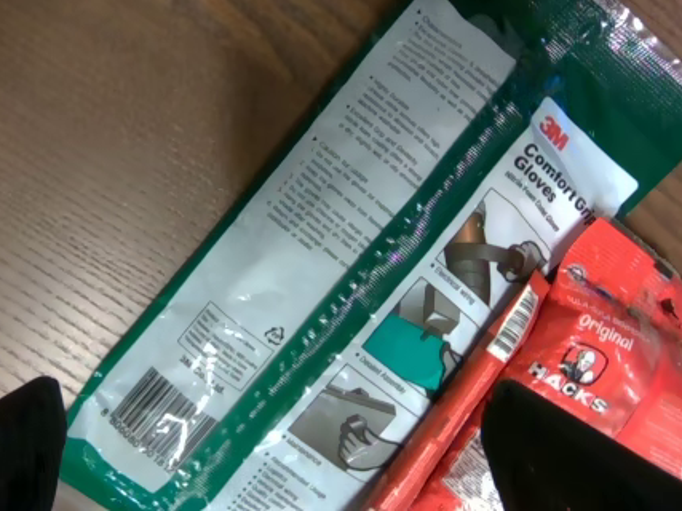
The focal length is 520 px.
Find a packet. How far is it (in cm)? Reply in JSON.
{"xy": [435, 186], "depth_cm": 21.3}
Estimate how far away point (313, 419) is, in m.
0.219
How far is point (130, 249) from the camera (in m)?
0.223
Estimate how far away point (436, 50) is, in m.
0.212
